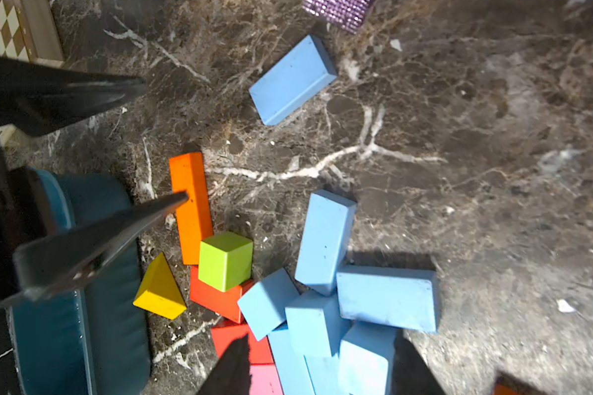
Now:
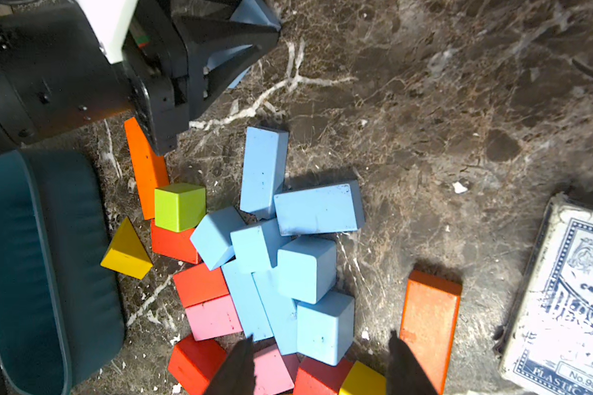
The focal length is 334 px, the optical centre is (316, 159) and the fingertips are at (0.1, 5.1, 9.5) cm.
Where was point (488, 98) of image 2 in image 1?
out of view
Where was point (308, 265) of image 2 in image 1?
[378, 366]
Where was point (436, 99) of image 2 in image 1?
[545, 202]
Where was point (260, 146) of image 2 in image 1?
[325, 218]
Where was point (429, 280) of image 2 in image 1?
out of view
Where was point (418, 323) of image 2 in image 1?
out of view
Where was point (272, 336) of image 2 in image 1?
out of view
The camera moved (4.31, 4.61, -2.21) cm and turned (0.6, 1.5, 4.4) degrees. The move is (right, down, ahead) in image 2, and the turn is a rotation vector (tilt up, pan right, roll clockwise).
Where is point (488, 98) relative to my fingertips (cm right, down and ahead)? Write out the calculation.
Same point in image 1: out of view, so can't triangulate
Estimated depth ≈ 18.2 cm
Right of the camera ≈ 9.3 cm
Down from the camera ≈ -3.1 cm
From the fingertips = (right, down, depth) - fingertips = (9.3, -3.1, 18.2) - (0.1, 5.1, 9.5) = (9.2, -8.2, 8.7) cm
Between the fingers? no
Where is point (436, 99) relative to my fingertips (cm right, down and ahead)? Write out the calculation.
Same point in image 1: (545, 202)
Lens distortion: small
Corrected for the turn = (545, 202) rotated by (-0.6, -1.5, -4.4) degrees = (535, 188)
Disparity in x = 535 - 436 = 99 px
Pixels from centre = 535 - 316 = 219 px
Depth = (focal length × move right - pixels from centre × move ahead) / disparity = (334 × 4.31 - 219 × (-2.21)) / 99 = (1439.54 - (-483.99)) / 99 = 1923.53 / 99 = 19.4 cm
Right of the camera ≈ 7.0 cm
Down from the camera ≈ -3.3 cm
From the fingertips = (right, down, depth) - fingertips = (7.0, -3.3, 19.4) - (0.1, 5.1, 9.5) = (6.9, -8.4, 9.9) cm
Between the fingers? no
